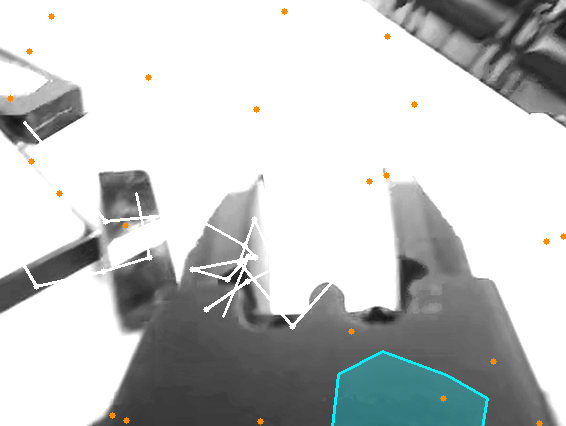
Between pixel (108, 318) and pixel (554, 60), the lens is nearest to pixel (108, 318).
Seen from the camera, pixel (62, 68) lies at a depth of 11.6 inches.
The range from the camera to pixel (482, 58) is 77.2 inches.
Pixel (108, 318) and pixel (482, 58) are 90.5 inches apart.
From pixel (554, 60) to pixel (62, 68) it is 84.8 inches.
